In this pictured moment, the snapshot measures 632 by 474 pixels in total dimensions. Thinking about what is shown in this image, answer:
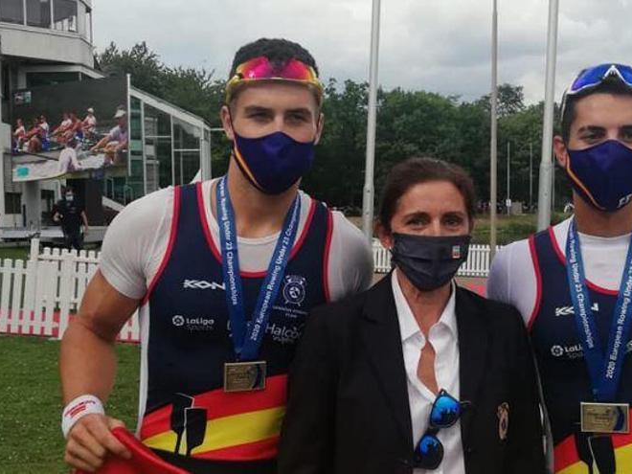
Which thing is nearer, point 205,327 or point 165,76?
point 205,327

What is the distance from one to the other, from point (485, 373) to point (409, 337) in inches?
10.4

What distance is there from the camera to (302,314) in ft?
8.92

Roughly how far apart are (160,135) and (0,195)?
25.7ft

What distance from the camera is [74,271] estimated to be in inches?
487

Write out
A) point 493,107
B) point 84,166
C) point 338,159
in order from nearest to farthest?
point 493,107, point 84,166, point 338,159

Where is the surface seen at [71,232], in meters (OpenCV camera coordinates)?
(-7.07, -0.14, 23.04)

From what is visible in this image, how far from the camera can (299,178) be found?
9.14ft

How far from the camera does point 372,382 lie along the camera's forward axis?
2.40m

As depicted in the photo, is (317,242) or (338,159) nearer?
(317,242)

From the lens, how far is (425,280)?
2.53m

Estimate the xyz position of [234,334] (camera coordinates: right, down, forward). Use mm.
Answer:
(-277, 331, 2670)

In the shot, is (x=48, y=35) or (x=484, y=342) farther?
(x=48, y=35)

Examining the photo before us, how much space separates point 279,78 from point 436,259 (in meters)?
0.84

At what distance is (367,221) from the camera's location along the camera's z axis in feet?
34.8

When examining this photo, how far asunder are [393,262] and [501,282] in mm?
460

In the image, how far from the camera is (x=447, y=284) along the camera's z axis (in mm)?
2598

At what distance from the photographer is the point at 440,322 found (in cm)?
254

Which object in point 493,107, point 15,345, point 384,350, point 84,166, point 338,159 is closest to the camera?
point 384,350

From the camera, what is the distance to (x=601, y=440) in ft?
8.15

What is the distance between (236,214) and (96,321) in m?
0.65

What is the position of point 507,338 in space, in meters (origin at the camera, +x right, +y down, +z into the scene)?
(0.61, 0.33, 2.49)

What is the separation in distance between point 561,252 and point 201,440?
1.39m
